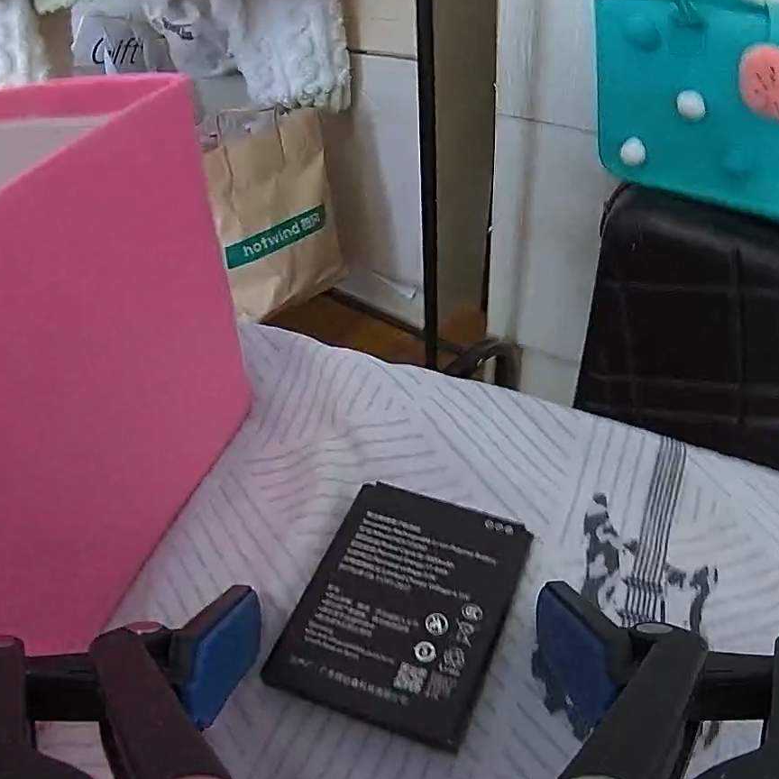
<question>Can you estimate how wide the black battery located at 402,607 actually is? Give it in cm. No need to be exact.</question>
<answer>About 5 cm.</answer>
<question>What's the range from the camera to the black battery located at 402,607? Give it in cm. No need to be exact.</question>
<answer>About 16 cm.</answer>
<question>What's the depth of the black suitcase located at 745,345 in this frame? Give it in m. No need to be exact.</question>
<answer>About 0.61 m.</answer>
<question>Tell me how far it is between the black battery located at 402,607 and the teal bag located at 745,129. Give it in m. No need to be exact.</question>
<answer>About 0.59 m.</answer>
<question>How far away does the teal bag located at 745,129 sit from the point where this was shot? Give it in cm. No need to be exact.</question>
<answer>About 51 cm.</answer>
